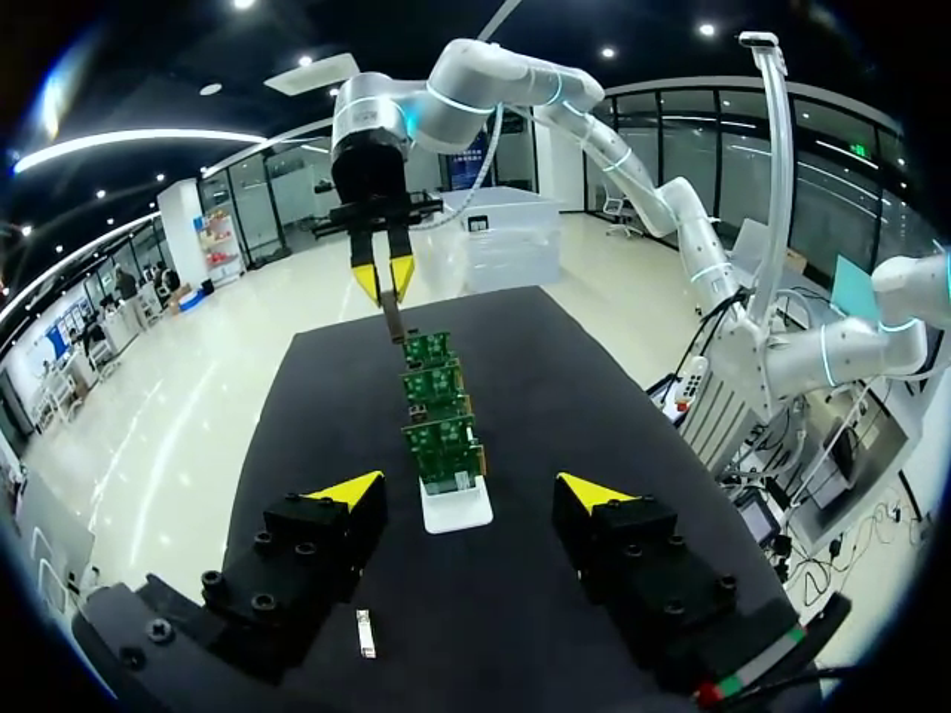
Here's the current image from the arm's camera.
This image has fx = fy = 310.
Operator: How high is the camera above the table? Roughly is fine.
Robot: 347 millimetres.
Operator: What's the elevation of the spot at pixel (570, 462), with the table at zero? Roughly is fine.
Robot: 0 millimetres.
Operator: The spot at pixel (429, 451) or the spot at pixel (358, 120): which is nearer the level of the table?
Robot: The spot at pixel (429, 451).
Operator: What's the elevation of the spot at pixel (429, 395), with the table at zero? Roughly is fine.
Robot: 120 millimetres.
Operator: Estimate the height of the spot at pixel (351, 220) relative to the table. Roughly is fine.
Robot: 311 millimetres.
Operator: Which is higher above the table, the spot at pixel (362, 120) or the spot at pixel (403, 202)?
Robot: The spot at pixel (362, 120).
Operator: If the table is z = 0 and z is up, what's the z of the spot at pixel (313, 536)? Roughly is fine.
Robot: 280 millimetres.
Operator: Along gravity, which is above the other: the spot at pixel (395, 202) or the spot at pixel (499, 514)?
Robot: The spot at pixel (395, 202).
